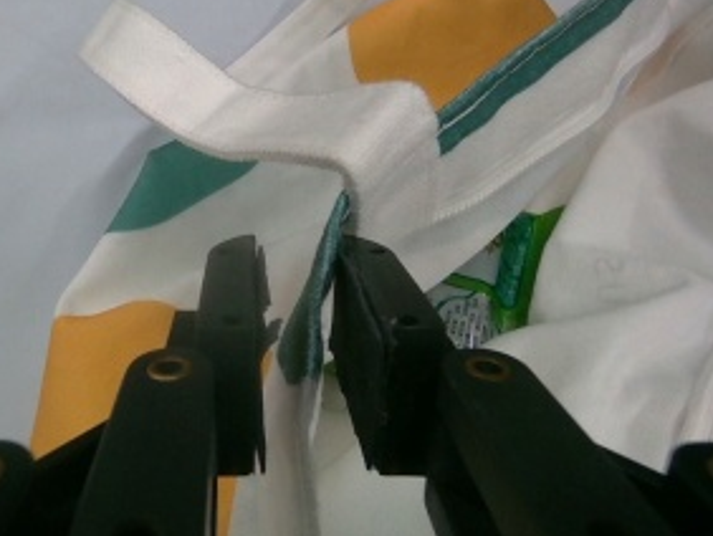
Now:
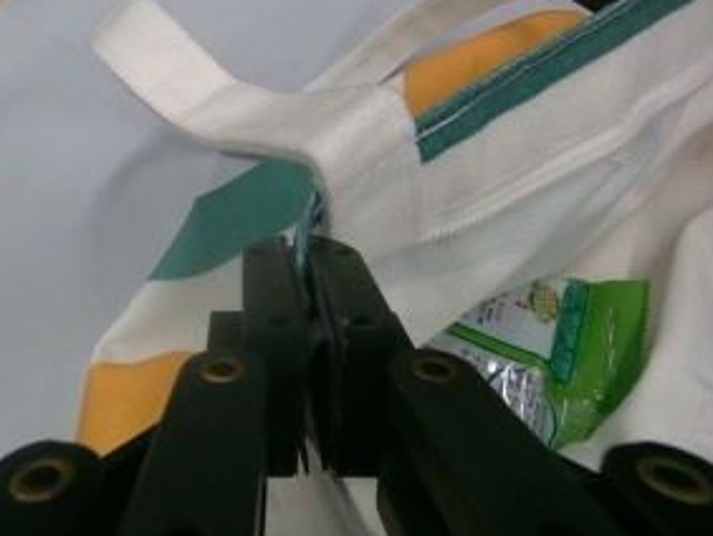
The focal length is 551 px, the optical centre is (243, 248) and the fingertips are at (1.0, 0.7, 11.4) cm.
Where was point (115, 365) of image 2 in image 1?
[77, 317]
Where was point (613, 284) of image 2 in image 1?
[551, 213]
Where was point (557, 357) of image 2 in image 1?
[503, 284]
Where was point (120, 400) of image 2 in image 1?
[83, 352]
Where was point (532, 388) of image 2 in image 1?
[478, 312]
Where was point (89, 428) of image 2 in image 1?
[54, 381]
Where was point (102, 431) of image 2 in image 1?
[66, 383]
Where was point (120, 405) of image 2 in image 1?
[83, 357]
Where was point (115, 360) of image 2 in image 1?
[77, 312]
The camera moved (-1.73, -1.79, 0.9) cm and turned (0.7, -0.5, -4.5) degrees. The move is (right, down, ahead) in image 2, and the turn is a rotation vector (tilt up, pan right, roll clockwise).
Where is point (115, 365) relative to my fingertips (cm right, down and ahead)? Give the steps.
Same point in image 1: (77, 317)
Lens distortion: small
Corrected for the turn = (77, 317) rotated by (-0.7, 0.5, 4.5) degrees = (77, 311)
Shift in y = 311 - 365 = -54 px
Pixels from centre = 311 - 248 = 63 px
Depth = (focal length * move down - pixels from centre * move ahead) / shift = (551 * (-1.79) - 63 * 0.9) / (-54) = (-986.29 - 56.7) / (-54) = -1042.99 / (-54) = 19.3 cm
Right of the camera = (x - centre x) * depth / focal length = (115 - 243) * 19.3 / 551 = -4.5 cm
Down from the camera = (y - centre y) * depth / focal length = (365 - 248) * 19.3 / 551 = 4.1 cm
From the fingertips = (right, down, depth) - fingertips = (-4.5, 4.1, 19.3) - (1.0, 0.7, 11.4) = (-5.5, 3.4, 7.9) cm
Is that point where the fingertips would close? no
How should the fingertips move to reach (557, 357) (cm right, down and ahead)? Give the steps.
Same point in image 1: (503, 284)
Lens distortion: small
Corrected for the turn = (503, 284) rotated by (-0.7, 0.5, 4.5) degrees = (505, 312)
Shift in x = 505 - 557 = -52 px
Pixels from centre = 505 - 243 = 262 px
Depth = (focal length * move right - pixels from centre * move ahead) / shift = (551 * (-1.73) - 262 * 0.9) / (-52) = (-953.23 - 235.8) / (-52) = -1189.03 / (-52) = 22.9 cm
Right of the camera: about 13.2 cm
Down from the camera: about 4.6 cm
From the fingertips = (right, down, depth) - fingertips = (13.2, 4.6, 22.9) - (1.0, 0.7, 11.4) = (12.2, 3.9, 11.5) cm
Is that point where the fingertips would close? no
